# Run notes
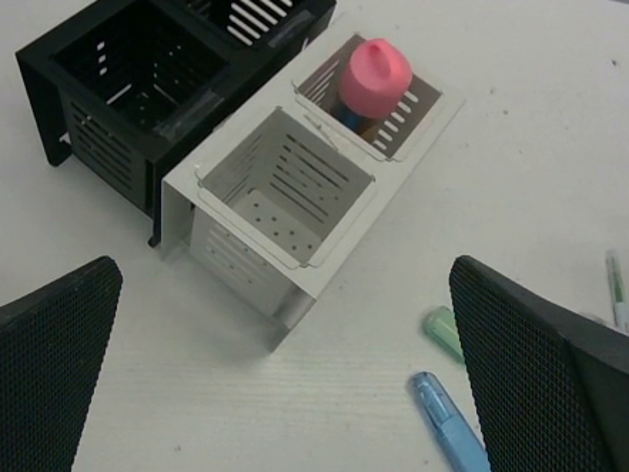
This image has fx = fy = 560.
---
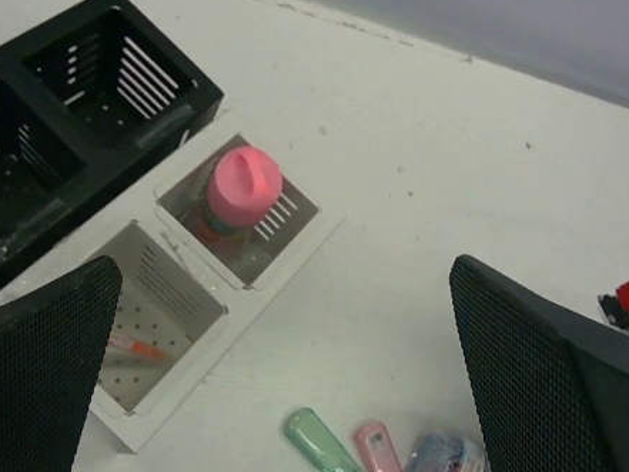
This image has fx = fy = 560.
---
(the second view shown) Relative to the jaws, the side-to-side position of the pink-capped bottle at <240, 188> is 0.03m left.
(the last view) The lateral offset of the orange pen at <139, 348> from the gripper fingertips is 0.11m left.
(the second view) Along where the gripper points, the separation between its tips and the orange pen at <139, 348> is 0.10m.
